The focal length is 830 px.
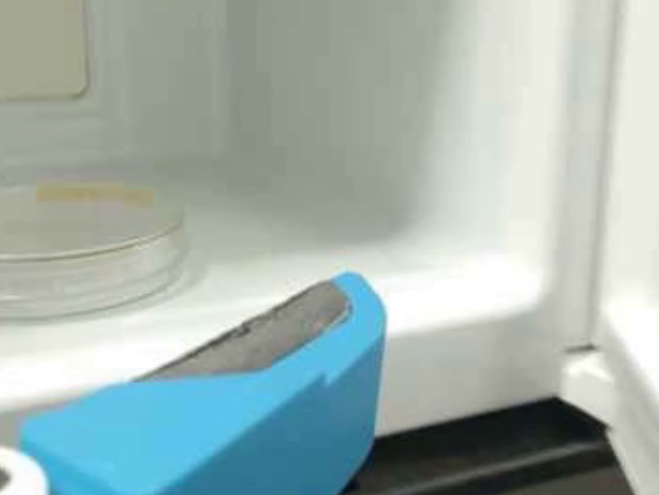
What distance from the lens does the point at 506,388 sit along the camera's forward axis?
26.8cm

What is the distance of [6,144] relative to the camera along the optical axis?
44.9cm

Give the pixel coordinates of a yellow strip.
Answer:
(96,193)

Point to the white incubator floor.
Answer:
[298, 283]

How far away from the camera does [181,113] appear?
0.489 meters

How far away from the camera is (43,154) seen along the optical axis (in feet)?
1.507

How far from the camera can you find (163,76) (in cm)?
47.8

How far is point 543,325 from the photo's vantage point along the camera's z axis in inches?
10.57
